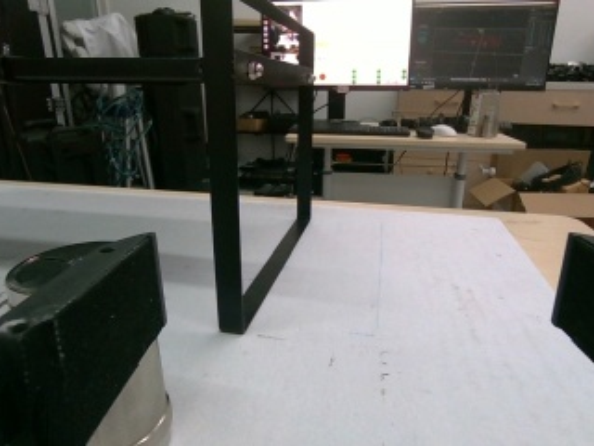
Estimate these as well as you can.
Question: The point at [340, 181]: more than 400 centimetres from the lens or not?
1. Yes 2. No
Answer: 2

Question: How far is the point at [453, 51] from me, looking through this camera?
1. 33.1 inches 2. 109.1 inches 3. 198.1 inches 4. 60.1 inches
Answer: 4

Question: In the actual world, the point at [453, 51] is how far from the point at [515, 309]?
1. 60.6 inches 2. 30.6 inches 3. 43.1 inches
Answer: 1

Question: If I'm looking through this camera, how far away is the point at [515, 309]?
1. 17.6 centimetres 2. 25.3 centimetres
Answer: 2

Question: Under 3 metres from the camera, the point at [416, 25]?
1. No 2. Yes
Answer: 2

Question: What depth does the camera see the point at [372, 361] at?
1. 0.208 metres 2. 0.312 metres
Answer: 1

